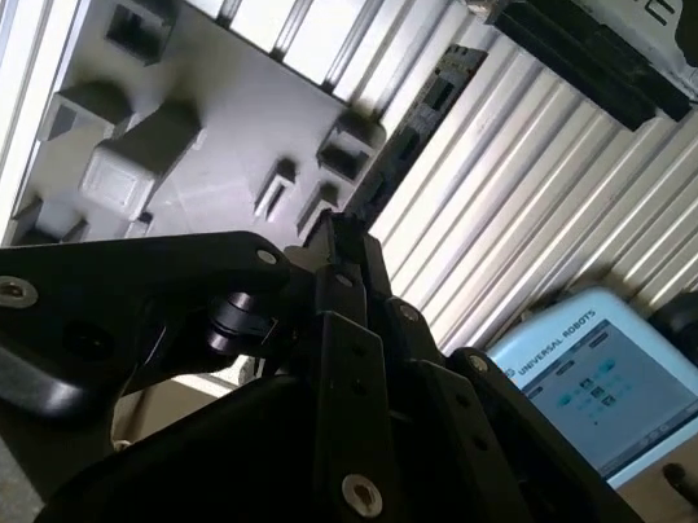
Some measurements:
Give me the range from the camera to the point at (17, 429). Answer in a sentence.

Relative to the camera, the point at (17, 429) sits at a depth of 2.4 inches.

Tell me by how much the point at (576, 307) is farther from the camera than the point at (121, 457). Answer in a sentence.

The point at (576, 307) is more remote from the camera than the point at (121, 457) by 13.9 inches.

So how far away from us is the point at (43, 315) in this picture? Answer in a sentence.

The point at (43, 315) is at a depth of 2.7 inches.

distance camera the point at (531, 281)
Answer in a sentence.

The distance from the camera to the point at (531, 281) is 17.2 inches.

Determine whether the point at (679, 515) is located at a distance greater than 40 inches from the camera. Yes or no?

yes

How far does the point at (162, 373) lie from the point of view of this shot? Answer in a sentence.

The distance from the camera to the point at (162, 373) is 3.7 inches.

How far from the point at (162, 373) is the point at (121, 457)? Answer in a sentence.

The estimated distance from the point at (162, 373) to the point at (121, 457) is 1.3 inches.

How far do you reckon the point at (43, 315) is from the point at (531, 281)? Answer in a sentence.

The distance of the point at (43, 315) from the point at (531, 281) is about 16.4 inches.

